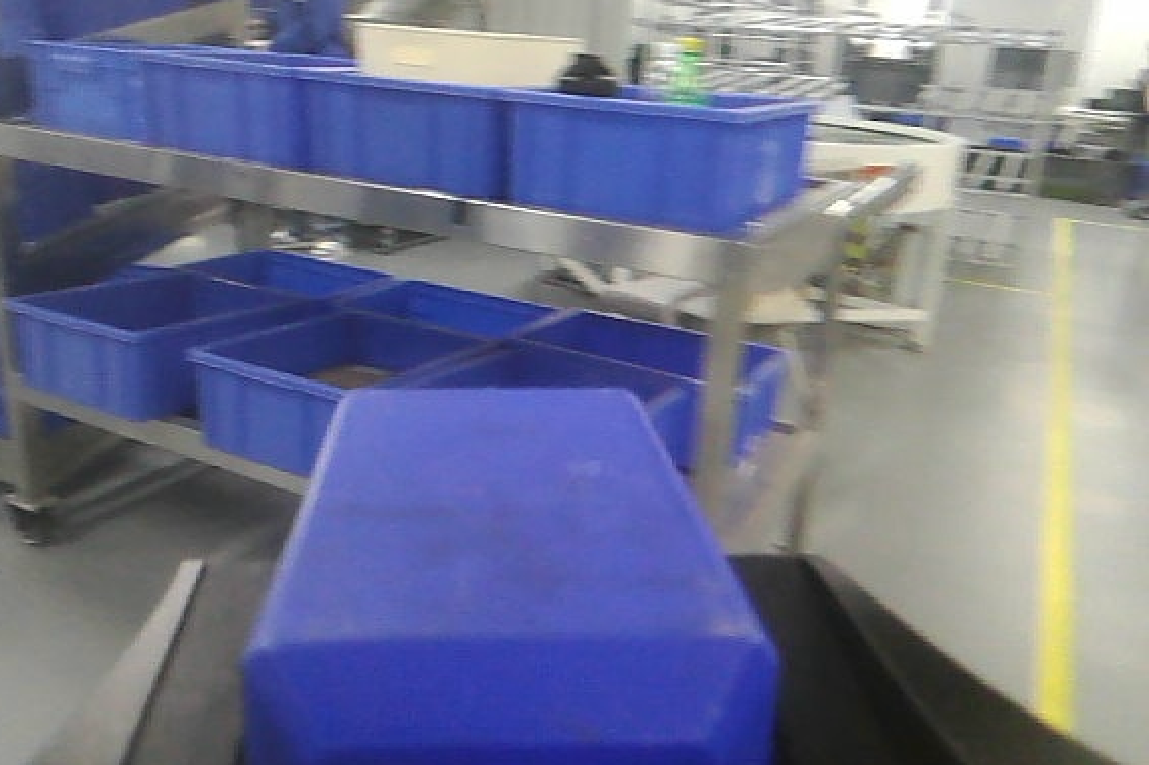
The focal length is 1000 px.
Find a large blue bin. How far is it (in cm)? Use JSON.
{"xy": [509, 669], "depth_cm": 7.4}
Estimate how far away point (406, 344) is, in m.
1.84
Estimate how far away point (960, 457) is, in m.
3.07
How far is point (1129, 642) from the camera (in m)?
2.13
